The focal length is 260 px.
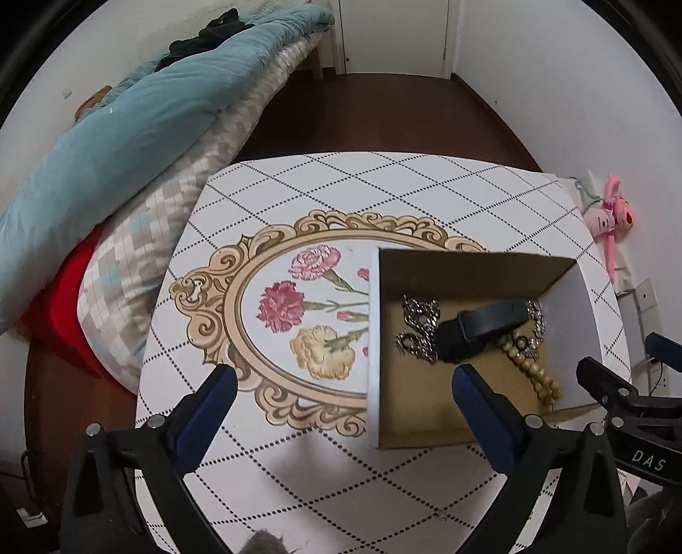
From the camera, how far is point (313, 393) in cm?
19.4

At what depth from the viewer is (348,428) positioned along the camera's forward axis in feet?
0.590

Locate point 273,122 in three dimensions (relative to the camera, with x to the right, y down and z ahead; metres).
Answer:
(-0.386, -0.932, 1.205)

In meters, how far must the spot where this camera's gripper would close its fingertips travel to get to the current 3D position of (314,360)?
0.081

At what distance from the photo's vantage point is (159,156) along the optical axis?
0.286m

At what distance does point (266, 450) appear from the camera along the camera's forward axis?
173 millimetres

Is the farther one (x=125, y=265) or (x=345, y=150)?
(x=345, y=150)

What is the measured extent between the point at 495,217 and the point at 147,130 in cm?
48.4

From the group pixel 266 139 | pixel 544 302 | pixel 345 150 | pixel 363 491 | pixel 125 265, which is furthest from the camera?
pixel 266 139

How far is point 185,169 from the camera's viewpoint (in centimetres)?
33.5

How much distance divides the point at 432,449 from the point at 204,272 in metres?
0.273

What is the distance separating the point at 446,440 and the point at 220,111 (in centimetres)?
59.0

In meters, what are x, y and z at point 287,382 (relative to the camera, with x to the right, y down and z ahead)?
(-0.045, 0.075, 0.199)

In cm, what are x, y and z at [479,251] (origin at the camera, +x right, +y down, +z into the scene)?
(9.2, -2.5, 15.8)

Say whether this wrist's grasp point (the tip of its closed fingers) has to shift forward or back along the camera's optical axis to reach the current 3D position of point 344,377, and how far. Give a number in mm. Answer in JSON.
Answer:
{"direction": "forward", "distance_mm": 68}

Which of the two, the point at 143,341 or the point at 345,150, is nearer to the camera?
the point at 143,341

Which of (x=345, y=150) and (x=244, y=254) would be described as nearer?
(x=244, y=254)

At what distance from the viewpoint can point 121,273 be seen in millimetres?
243

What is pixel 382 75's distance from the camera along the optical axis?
1531mm

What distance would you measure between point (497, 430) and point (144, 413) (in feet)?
0.941

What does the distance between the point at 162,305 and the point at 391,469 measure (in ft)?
0.893

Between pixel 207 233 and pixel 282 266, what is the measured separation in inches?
4.50

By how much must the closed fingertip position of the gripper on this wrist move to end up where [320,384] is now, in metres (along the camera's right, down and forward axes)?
(-0.018, 0.040, 0.066)

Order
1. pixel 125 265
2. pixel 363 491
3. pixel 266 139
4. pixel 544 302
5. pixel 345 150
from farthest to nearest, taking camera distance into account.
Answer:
1. pixel 266 139
2. pixel 345 150
3. pixel 125 265
4. pixel 544 302
5. pixel 363 491

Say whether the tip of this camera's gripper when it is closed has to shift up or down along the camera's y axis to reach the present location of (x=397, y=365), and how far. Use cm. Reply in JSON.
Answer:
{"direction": "down", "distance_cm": 2.5}

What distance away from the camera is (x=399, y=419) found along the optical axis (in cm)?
17.9

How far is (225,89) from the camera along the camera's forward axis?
347mm
